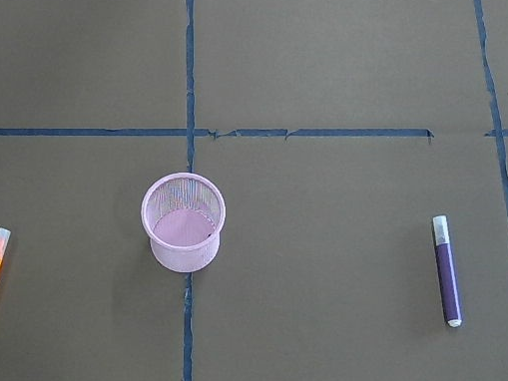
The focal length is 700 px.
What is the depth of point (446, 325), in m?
0.817
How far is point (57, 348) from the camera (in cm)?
79.9
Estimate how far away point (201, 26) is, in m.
0.956
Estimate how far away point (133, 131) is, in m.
0.898
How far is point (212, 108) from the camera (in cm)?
90.9
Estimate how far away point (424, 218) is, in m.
0.858
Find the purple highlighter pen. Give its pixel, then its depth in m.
(448, 281), 0.824 m
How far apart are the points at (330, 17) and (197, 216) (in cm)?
34.9
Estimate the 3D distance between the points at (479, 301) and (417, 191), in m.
0.151
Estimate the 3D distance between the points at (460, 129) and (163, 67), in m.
0.397
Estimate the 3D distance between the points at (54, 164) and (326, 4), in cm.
43.6
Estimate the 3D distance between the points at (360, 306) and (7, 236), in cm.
43.0
